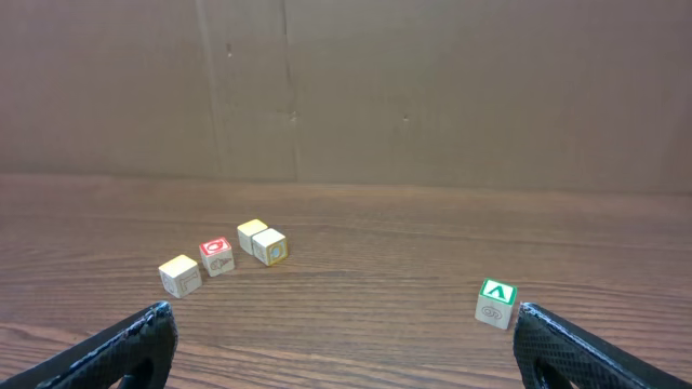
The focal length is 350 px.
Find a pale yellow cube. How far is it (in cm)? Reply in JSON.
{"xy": [180, 275], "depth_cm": 36.9}
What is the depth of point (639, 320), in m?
0.333
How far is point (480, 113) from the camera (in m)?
0.562
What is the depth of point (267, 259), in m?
0.421
